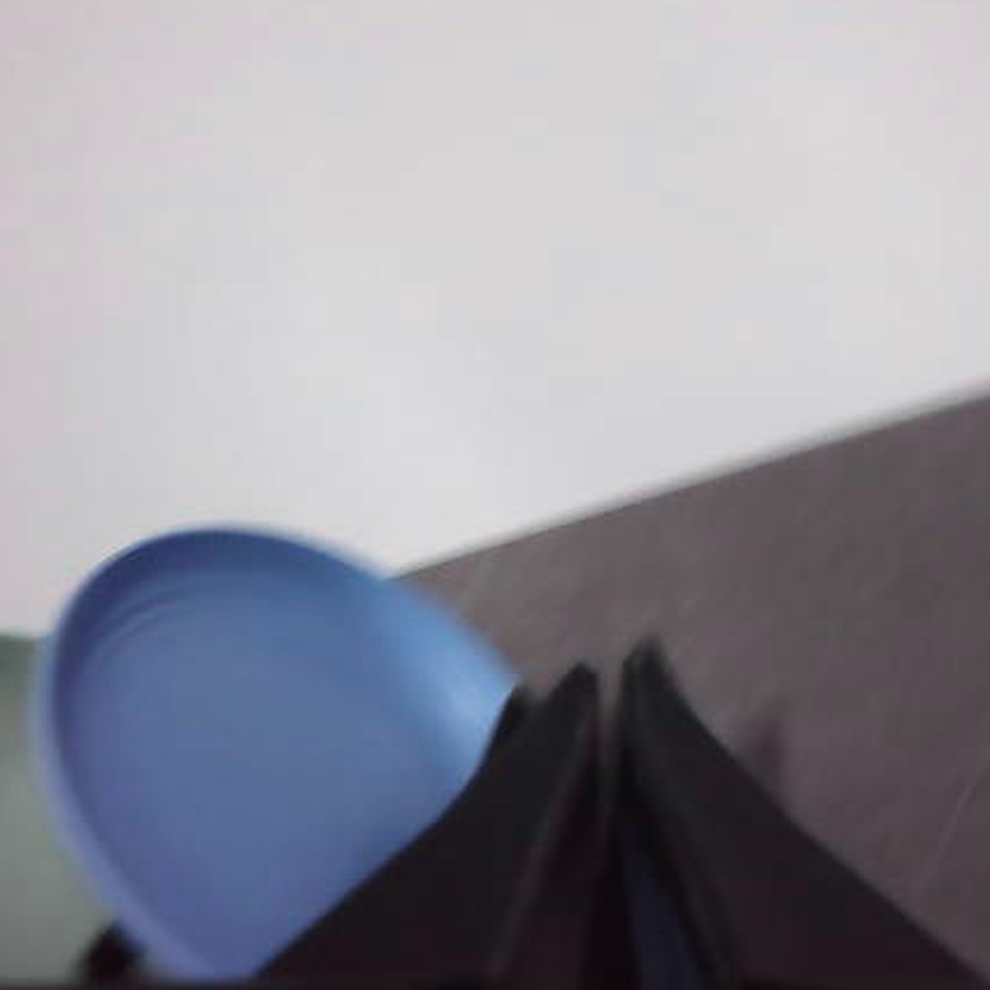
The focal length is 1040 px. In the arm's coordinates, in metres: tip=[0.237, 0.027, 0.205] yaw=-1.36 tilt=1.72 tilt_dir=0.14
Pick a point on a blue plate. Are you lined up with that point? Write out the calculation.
Blue plate: at (249, 742)
Going straight down, the gripper lands: below the image
Offset right in the image ≈ -0.153 m
Offset up in the image ≈ 0.209 m
Image right, in the arm's axes = (cos(yaw), sin(yaw)) = (cos(-1.36), sin(-1.36)) = (0.209, -0.978)
Image up, in the arm's axes = (-sin(yaw), cos(yaw)) = (0.978, 0.209)
Move = offset right · image right + offset up · image up = -0.153 · (0.209, -0.978) + 0.209 · (0.978, 0.209) = (0.172, 0.193) m
New position = tip + move = (0.237, 0.027) + (0.172, 0.193) = (0.409, 0.220) m
Length of the move = √(0.172² + 0.193²) = 0.259 m
Lined up (within 0.02 m)? 0.259 ≥ 0.02, so no
